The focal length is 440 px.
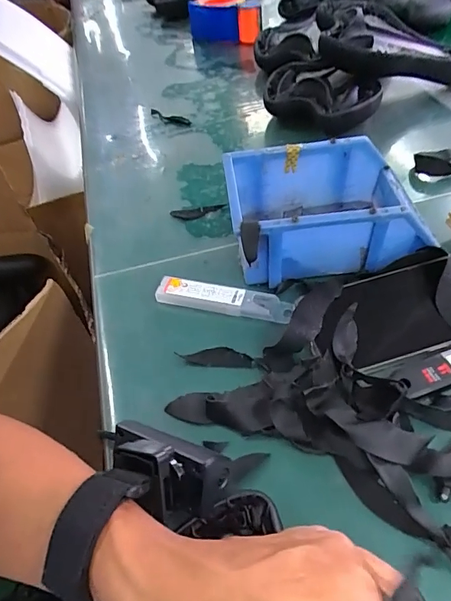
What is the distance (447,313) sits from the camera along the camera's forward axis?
357 millimetres

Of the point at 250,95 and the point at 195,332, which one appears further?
the point at 250,95

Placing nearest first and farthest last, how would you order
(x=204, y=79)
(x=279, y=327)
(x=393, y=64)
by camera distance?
(x=279, y=327)
(x=393, y=64)
(x=204, y=79)

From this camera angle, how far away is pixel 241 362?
0.358 metres

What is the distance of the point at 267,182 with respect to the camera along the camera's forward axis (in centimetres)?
44.9

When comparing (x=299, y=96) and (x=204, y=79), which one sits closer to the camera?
(x=299, y=96)

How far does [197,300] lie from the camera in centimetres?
39.5

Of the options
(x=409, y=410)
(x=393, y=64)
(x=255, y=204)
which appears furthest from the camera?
(x=393, y=64)

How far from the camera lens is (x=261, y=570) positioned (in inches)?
6.66

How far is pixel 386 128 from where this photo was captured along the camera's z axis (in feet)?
1.929

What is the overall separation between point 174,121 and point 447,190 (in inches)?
15.07

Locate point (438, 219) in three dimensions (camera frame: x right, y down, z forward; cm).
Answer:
(23.2, -8.9, 47.8)

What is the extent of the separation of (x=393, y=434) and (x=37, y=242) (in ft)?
2.349

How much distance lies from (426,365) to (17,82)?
962 millimetres

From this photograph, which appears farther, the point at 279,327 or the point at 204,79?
the point at 204,79

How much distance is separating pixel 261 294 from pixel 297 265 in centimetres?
4.3

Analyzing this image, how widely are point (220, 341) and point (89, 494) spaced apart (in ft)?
0.598

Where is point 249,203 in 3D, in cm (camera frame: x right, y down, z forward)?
(2.6, -10.4, 47.1)

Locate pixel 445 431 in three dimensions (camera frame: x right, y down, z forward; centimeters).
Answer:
(15.5, 9.3, 30.9)

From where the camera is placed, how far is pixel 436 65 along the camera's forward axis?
1.959ft

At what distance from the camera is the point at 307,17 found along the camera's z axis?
0.786m

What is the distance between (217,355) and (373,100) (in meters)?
0.408

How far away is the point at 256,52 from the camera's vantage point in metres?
0.707
